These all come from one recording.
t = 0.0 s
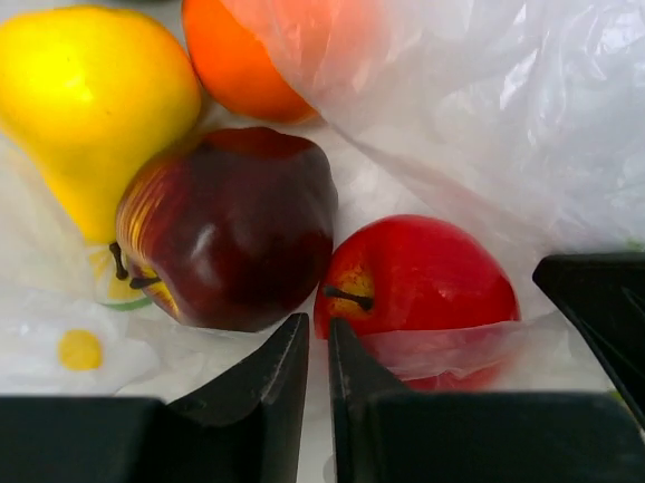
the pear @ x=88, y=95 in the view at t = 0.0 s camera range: 15.6 cm
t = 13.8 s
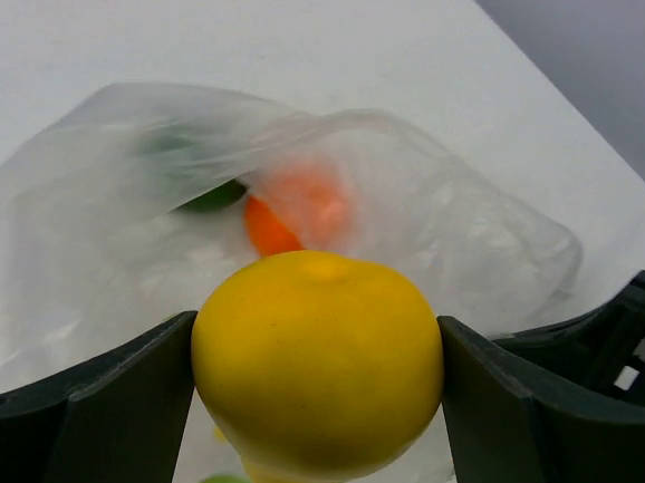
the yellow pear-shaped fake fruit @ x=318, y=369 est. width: 7.0 cm
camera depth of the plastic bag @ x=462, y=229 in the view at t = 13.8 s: 39.9 cm
